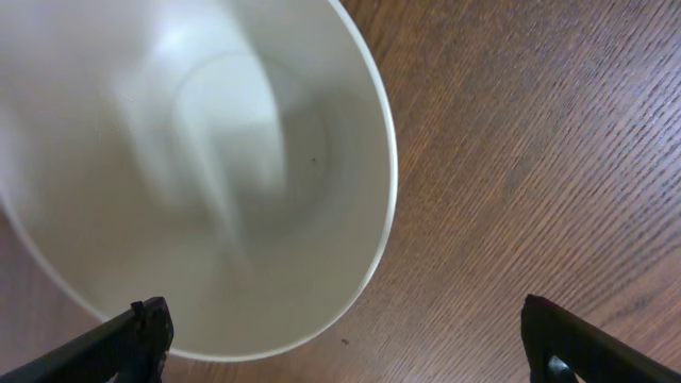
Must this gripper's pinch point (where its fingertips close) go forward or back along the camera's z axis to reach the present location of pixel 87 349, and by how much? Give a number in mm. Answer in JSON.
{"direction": "back", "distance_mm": 29}

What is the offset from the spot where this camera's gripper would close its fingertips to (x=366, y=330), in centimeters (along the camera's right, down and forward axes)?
(1.8, 4.9, 11.2)

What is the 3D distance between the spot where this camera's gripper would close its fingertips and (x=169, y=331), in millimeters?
47

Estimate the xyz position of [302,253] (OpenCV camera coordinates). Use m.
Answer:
(-0.020, 0.036, 0.197)

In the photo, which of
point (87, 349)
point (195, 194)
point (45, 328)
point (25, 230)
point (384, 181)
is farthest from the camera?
point (45, 328)

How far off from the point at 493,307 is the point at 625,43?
13.7 centimetres

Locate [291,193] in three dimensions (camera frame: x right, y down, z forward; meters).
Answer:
(-0.025, 0.002, 0.190)

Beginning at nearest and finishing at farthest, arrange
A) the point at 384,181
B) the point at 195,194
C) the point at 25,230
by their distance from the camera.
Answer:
the point at 384,181, the point at 25,230, the point at 195,194

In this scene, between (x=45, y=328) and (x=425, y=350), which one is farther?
(x=45, y=328)

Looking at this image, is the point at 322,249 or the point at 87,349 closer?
the point at 87,349

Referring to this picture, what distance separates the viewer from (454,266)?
18.4 cm

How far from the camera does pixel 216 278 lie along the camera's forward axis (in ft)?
0.654

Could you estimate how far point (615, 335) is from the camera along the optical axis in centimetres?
17.8

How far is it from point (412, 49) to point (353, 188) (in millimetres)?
72

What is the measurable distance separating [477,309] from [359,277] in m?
0.099

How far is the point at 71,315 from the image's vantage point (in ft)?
0.833

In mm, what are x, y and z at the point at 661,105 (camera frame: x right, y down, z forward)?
(137, -36, 144)

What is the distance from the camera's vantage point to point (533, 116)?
0.508ft

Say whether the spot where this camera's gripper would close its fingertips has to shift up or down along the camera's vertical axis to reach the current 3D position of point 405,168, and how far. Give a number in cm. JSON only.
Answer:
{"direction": "up", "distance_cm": 4.6}

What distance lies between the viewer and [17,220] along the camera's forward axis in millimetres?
148

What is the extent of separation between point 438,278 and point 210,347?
0.391ft

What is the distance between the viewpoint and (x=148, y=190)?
20.3cm

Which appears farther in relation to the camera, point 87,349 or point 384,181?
point 384,181

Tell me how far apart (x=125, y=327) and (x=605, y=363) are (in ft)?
0.325

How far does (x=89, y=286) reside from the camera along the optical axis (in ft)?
0.523

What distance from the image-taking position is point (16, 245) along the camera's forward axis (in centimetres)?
24.4

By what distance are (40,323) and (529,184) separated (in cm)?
35.2
